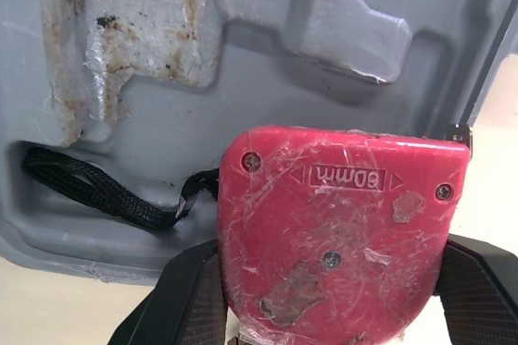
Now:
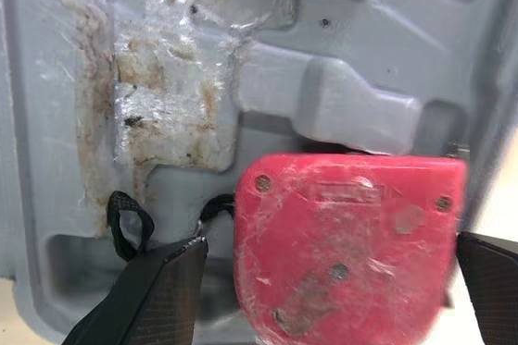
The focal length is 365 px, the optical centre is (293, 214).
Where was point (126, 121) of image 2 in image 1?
[98, 20]
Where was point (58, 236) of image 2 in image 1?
[21, 142]
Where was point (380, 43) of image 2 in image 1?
out of view
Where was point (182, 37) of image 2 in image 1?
out of view
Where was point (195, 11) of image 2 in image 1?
out of view
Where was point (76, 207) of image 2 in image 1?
[41, 108]
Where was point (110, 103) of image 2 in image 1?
out of view
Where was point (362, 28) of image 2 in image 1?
out of view
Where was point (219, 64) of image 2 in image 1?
out of view
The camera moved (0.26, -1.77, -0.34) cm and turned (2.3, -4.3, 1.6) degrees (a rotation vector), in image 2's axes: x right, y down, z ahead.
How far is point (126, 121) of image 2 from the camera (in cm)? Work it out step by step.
In image 1: (98, 20)
Lens distortion: small
With the camera's turn undone = (98, 20) rotated by (-2.3, 4.3, -1.6) degrees = (130, 50)
Disparity in y = 50 - 121 = -71 px
Pixels from centre = 50 - 214 = -164 px
Depth = (focal length × move down - pixels from centre × move ahead) / disparity = (365 × (-1.77) - (-164) × (-0.34)) / (-71) = (-646.05 - 55.76) / (-71) = -701.81 / (-71) = 9.9 cm
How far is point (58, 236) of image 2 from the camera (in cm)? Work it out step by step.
In image 1: (21, 142)
Lens distortion: small
With the camera's turn undone = (21, 142) rotated by (-2.3, 4.3, -1.6) degrees = (61, 167)
Disparity in y = 167 - 236 = -69 px
Pixels from centre = 167 - 214 = -47 px
Depth = (focal length × move down - pixels from centre × move ahead) / disparity = (365 × (-1.77) - (-47) × (-0.34)) / (-69) = (-646.05 - 15.98) / (-69) = -662.03 / (-69) = 9.6 cm
